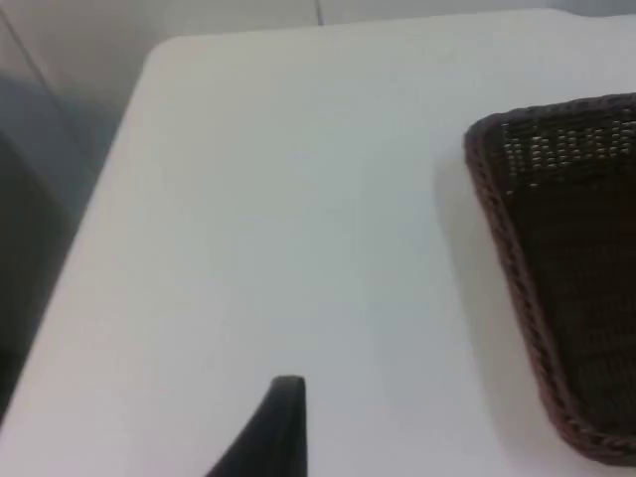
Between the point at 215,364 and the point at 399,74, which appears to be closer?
the point at 215,364

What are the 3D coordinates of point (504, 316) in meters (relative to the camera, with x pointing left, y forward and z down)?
(-0.136, 0.454, 0.049)

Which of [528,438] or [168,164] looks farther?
[168,164]

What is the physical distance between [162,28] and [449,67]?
0.362m

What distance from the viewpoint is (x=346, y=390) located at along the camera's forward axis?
43.3 centimetres

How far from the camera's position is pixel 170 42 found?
778mm

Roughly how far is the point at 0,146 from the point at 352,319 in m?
0.681

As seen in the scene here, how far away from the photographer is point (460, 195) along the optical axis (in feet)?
1.775

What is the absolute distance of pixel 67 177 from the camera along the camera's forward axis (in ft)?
3.220

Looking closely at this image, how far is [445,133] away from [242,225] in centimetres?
21.8

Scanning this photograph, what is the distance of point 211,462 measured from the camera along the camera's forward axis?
0.412 m

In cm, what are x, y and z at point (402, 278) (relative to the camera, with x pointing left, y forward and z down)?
(-6.5, 48.9, 2.3)

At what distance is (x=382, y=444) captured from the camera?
0.405 metres

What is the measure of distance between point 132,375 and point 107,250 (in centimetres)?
13.8

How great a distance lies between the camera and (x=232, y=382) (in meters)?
0.449

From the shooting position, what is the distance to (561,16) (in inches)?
27.67

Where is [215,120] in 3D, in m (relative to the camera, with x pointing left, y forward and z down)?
(0.115, 0.658, -0.139)

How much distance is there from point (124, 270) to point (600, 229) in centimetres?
39.7

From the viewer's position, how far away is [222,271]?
20.40 inches

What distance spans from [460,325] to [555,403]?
0.119m
